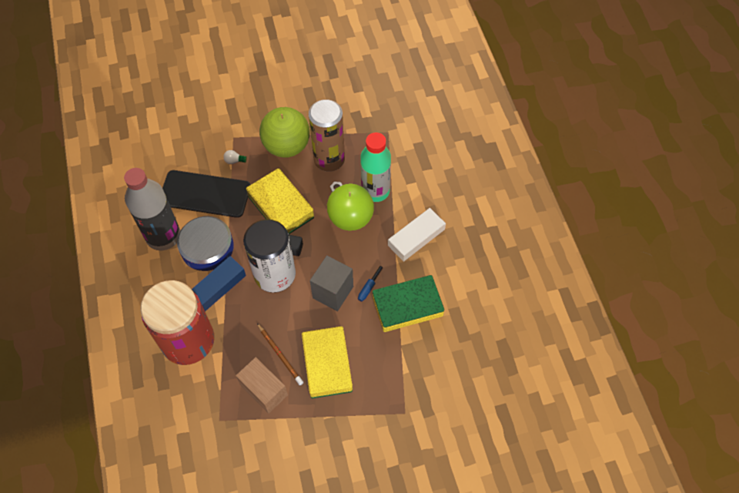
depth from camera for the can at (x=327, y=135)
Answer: 1.25m.
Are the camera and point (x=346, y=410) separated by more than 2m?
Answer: No.
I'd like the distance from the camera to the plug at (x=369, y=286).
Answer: 1.24m.
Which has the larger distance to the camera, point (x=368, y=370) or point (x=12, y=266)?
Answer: Point (x=12, y=266).
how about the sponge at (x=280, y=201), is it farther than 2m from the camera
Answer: No.
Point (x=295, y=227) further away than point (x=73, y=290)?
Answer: No.
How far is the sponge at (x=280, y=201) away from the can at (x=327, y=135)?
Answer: 0.13m.
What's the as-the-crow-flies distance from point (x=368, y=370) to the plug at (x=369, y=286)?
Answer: 0.13m.
